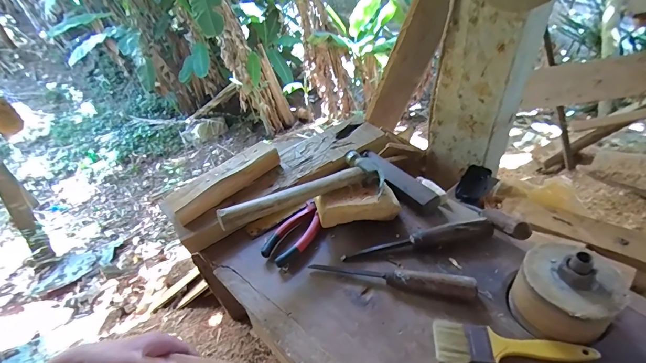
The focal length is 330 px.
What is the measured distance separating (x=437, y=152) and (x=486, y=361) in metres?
0.565

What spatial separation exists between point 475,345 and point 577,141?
83.85 inches

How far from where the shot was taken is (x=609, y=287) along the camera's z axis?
37.4cm

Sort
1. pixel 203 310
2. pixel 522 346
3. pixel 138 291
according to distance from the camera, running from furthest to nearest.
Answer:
pixel 138 291, pixel 203 310, pixel 522 346

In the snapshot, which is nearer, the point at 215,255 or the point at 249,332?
the point at 215,255

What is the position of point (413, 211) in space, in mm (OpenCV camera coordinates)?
(160, 53, 587)

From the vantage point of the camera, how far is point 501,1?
0.566 meters

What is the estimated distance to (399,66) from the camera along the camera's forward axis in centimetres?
89.4

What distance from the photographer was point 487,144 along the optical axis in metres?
0.741

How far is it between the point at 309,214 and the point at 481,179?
413mm

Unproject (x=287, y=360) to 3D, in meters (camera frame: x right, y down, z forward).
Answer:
(-0.046, 0.234, 0.436)

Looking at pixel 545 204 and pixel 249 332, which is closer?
pixel 545 204

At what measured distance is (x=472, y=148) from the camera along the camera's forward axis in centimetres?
77.9

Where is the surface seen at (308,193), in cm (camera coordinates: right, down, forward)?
(-2.3, 2.0, 54.2)

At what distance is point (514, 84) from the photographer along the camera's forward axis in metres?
0.660

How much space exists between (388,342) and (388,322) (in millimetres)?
26

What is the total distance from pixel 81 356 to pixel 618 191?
2201 mm

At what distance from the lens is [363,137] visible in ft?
2.333

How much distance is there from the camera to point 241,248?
58.7 centimetres

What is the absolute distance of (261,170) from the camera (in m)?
0.644

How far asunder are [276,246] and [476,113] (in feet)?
1.667

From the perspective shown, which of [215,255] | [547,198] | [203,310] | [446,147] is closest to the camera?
[215,255]

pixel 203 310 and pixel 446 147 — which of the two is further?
pixel 203 310
